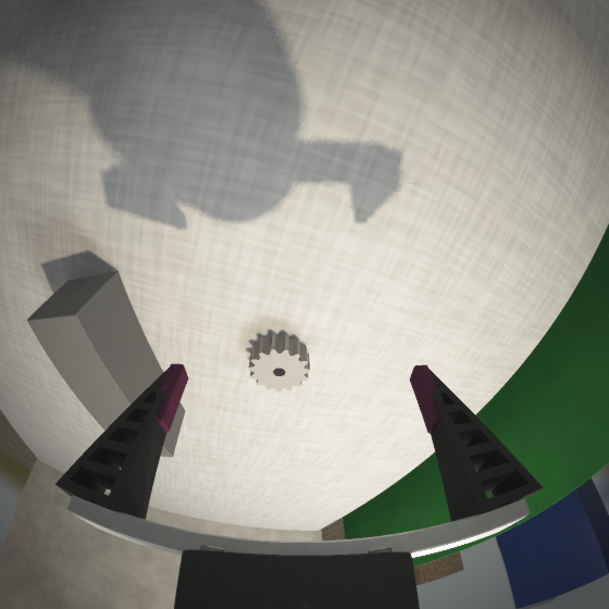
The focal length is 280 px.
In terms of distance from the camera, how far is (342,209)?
0.557 feet

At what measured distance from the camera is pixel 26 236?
0.514ft

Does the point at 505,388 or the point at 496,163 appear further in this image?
the point at 505,388

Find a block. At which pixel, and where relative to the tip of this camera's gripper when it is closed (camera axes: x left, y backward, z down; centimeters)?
(100,348), offset (13.5, -4.8, 0.2)

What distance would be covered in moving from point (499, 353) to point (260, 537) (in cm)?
71.0

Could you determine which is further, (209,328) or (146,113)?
(209,328)

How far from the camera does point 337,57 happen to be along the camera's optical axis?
117mm

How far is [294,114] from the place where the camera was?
13.7 cm

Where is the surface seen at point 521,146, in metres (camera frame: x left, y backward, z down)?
(-0.158, -0.141, -0.115)

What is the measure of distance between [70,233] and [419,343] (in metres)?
0.305

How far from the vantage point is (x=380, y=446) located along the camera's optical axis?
332 millimetres

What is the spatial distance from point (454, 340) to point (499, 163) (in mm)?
158

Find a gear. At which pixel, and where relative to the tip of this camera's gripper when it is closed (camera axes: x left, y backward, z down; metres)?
(280, 357), offset (0.016, -0.102, 0.012)

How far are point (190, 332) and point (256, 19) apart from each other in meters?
0.228

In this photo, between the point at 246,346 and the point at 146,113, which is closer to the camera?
the point at 146,113

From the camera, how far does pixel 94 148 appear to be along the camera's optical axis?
0.133m

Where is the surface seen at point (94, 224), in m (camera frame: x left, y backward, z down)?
(0.154, -0.162, -0.058)

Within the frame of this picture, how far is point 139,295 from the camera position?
0.643ft

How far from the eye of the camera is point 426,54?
11.3cm
